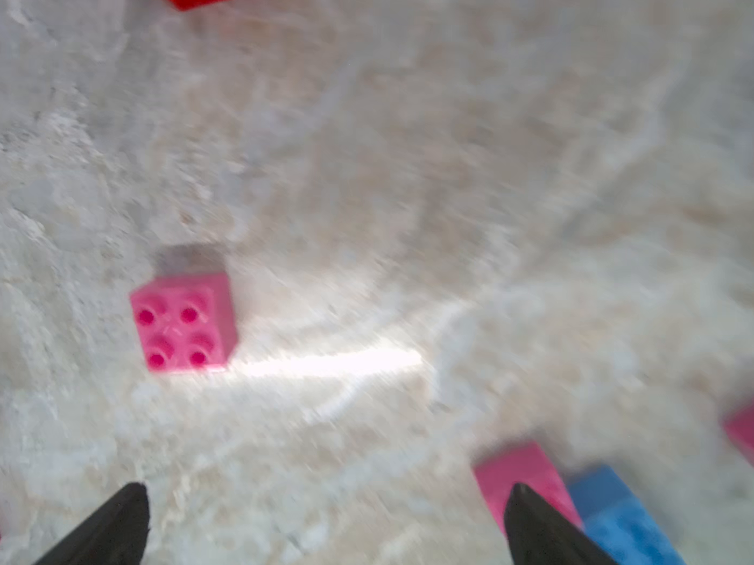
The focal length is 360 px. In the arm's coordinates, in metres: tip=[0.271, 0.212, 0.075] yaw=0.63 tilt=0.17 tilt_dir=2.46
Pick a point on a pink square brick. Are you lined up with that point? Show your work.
Pink square brick: at (181, 305)
Where the gripper would land: (342, 378)
Offset right in the image ≈ -0.056 m
Offset up in the image ≈ 0.036 m
Image right, in the arm's axes = (cos(yaw), sin(yaw)) = (cos(0.63), sin(0.63)) = (0.808, 0.589)
Image up, in the arm's axes = (-sin(yaw), cos(yaw)) = (-0.589, 0.808)
Move = offset right × image right + offset up × image up = -0.056 × (0.808, 0.589) + 0.036 × (-0.589, 0.808) = (-0.066, -0.004) m
New position = tip + move = (0.271, 0.212) + (-0.066, -0.004) = (0.205, 0.208) m
Length of the move = √((-0.066)² + (-0.004)²) = 0.066 m
Lined up (within 0.02 m)? 0.066 ≥ 0.02, so no
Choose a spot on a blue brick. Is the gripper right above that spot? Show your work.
Blue brick: at (622, 528)
Where the gripper would land: (342, 378)
Offset right in the image ≈ 0.118 m
Offset up in the image ≈ -0.052 m
Image right, in the arm's axes = (cos(yaw), sin(yaw)) = (cos(0.63), sin(0.63)) = (0.808, 0.589)
Image up, in the arm's axes = (-sin(yaw), cos(yaw)) = (-0.589, 0.808)
Move = offset right × image right + offset up × image up = 0.118 × (0.808, 0.589) + (-0.052) × (-0.589, 0.808) = (0.126, 0.027) m
New position = tip + move = (0.271, 0.212) + (0.126, 0.027) = (0.397, 0.239) m
Length of the move = √(0.126² + 0.027²) = 0.129 m
Lined up (within 0.02 m)? 0.129 ≥ 0.02, so no
